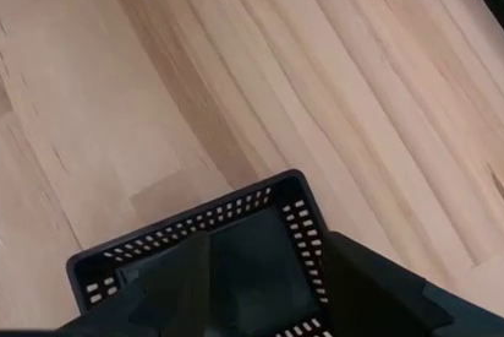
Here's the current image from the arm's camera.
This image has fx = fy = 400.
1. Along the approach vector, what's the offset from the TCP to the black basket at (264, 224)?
16.9 centimeters or so.
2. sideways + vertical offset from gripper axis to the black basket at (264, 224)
Go 1.4 centimeters right and 8.1 centimeters down.
